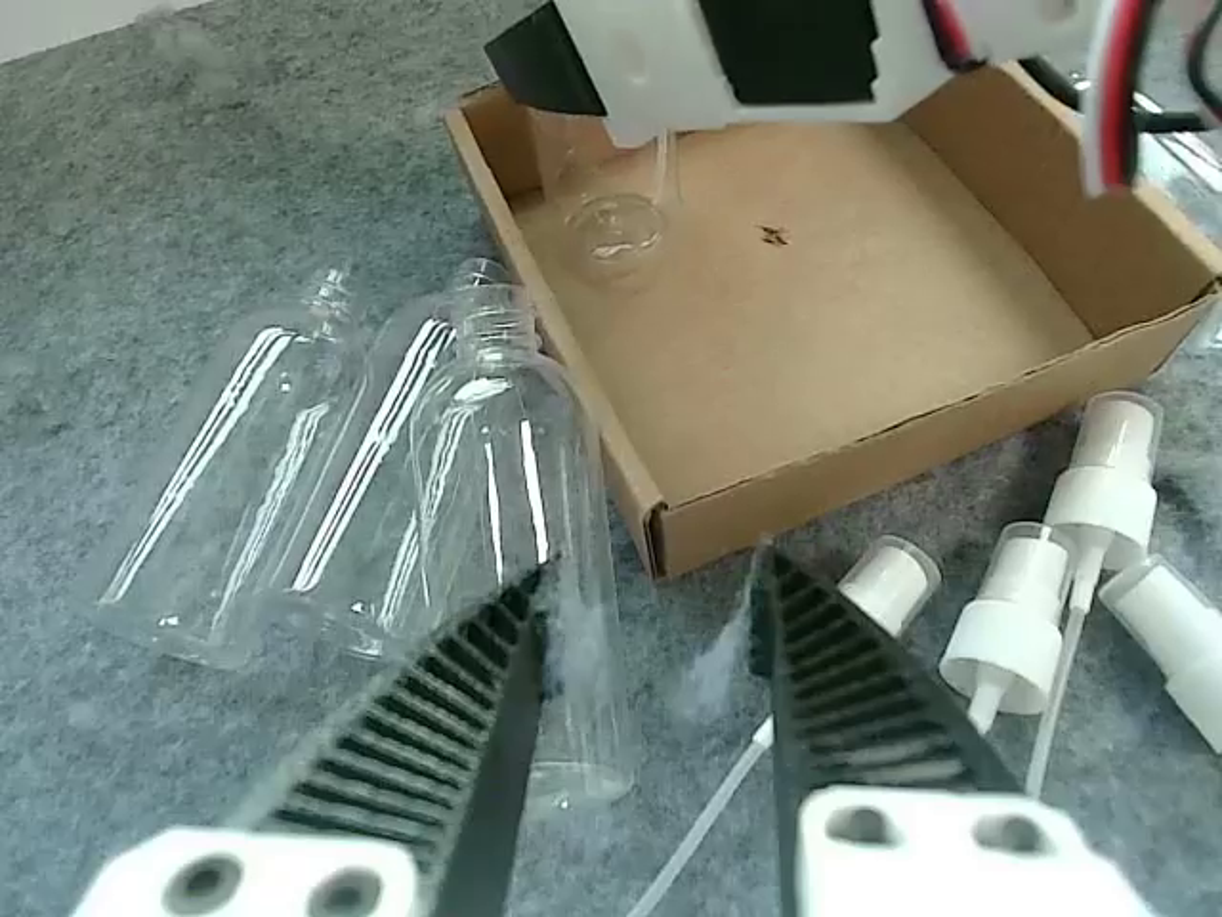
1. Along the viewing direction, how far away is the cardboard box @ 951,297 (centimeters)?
Roughly 25.5cm from the viewpoint.
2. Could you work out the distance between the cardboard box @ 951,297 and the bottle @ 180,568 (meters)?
Around 0.232m, point to point.
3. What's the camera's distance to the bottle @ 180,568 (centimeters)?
23.5cm, roughly.
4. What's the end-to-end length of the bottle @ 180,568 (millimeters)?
I'd say 115mm.
